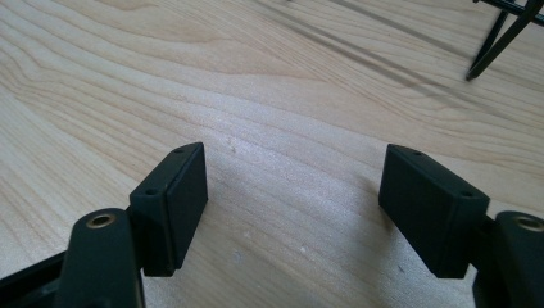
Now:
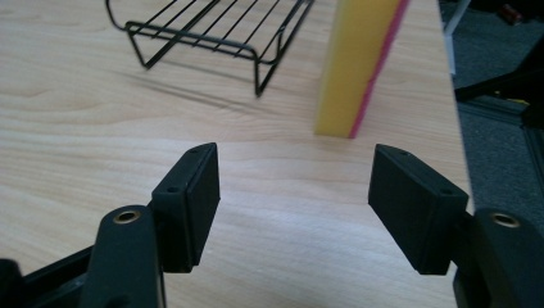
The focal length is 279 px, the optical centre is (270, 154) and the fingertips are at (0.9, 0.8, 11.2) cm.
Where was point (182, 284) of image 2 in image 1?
out of view
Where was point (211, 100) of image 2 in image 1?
[388, 69]
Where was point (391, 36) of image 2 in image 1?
out of view
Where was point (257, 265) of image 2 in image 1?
out of view
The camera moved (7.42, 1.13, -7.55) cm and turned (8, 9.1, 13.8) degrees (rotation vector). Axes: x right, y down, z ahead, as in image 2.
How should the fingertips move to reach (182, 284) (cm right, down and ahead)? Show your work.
Same point in image 1: out of view, so can't triangulate
Depth by eye ≈ 14.4 cm
Right of the camera = (x − centre x) × depth / focal length = (182 − 270) × 14.4 / 279 = -4.5 cm
Down from the camera = (y − centre y) × depth / focal length = (284 − 154) × 14.4 / 279 = 6.7 cm
From the fingertips = (right, down, depth) − fingertips = (-4.5, 6.7, 14.4) − (0.9, 0.8, 11.2) = (-5.4, 5.9, 3.2) cm
Between the fingers? no
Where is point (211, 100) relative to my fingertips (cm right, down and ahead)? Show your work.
Same point in image 1: (388, 69)
Lens distortion: small
Without the rotation = (388, 69) rotated by (-8, -9.1, -13.8) degrees = (319, 94)
Shift in x = 319 − 211 = 108 px
Pixels from centre = 319 − 270 = 49 px
Depth = (focal length × move right − pixels from centre × move ahead) / shift = (279 × 7.42 − 49 × (-7.55)) / 108 = (2070.18 − (-369.95)) / 108 = 2440.13 / 108 = 22.6 cm
Right of the camera = (x − centre x) × depth / focal length = (211 − 270) × 22.6 / 279 = -4.8 cm
Down from the camera = (y − centre y) × depth / focal length = (100 − 154) × 22.6 / 279 = -4.4 cm
From the fingertips = (right, down, depth) − fingertips = (-4.8, -4.4, 22.6) − (0.9, 0.8, 11.2) = (-5.7, -5.2, 11.4) cm
Between the fingers? no
